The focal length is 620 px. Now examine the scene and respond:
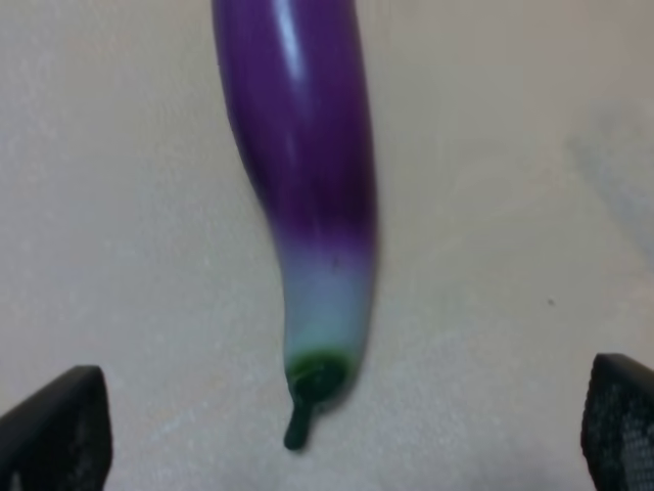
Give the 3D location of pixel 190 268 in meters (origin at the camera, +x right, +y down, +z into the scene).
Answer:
(-0.055, 0.009, 0.247)

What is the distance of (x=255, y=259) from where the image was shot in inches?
9.70

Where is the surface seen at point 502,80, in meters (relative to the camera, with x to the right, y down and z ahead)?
(0.067, -0.064, 0.244)

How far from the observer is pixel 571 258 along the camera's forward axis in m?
0.246

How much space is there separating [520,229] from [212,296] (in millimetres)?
125

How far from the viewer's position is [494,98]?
0.244m

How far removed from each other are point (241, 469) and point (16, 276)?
11.7 cm

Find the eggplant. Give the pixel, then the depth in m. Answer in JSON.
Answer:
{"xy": [307, 183], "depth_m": 0.204}

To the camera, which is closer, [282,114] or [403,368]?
[282,114]

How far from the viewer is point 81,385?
0.364ft

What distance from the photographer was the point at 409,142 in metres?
0.245

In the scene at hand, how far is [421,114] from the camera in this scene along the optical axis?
0.801ft

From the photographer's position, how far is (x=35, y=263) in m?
0.246

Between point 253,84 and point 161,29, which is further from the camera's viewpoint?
point 161,29

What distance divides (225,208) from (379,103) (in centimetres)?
7.3

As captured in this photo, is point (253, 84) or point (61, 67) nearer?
point (253, 84)

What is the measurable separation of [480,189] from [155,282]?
0.133 meters

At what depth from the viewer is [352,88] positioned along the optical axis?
207mm
